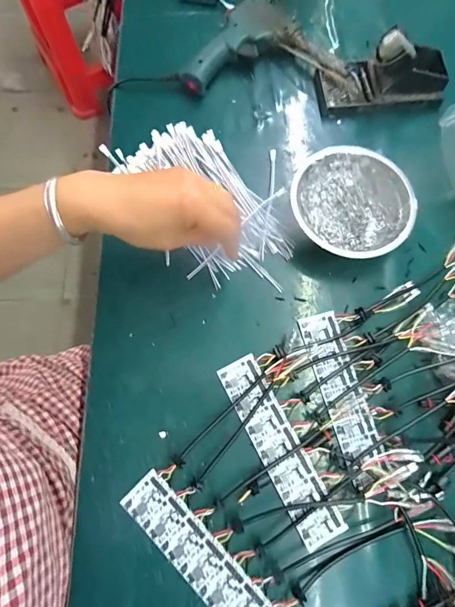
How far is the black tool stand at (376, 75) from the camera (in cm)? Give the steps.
Endpoints: (313, 79), (444, 61)
Actual size ≈ 15.6 cm
Size in pixels = √((444 − 313)² + (79 − 61)²) = 132 px
Focal length ≈ 360 px
Depth = focal length × actual size / size in pixels = 360 × 15.6 / 132 = 42.5 cm
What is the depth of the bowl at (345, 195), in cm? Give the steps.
Endpoints: (289, 202), (417, 202)
Actual size ≈ 13.9 cm
Size in pixels = 417 − 289 = 128 px
Depth = focal length × actual size / size in pixels = 360 × 13.9 / 128 = 39.1 cm
